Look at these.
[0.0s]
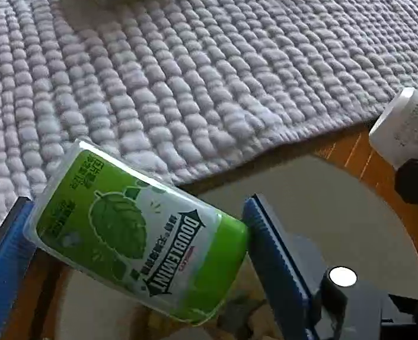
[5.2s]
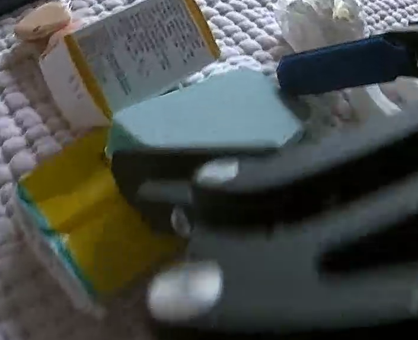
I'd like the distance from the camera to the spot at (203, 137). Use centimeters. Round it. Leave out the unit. 11
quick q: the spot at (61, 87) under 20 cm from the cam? Yes.
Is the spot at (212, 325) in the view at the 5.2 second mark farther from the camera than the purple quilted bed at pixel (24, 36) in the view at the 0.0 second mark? No.
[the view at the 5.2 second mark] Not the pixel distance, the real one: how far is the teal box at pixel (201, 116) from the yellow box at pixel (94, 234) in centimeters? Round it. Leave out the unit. 5
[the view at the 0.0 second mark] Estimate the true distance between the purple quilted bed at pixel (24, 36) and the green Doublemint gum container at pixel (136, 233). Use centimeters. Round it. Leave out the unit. 18
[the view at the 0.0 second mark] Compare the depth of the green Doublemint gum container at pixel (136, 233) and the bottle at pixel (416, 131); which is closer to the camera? green Doublemint gum container
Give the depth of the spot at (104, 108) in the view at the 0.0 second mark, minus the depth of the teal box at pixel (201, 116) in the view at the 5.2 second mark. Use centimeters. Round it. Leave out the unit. 6
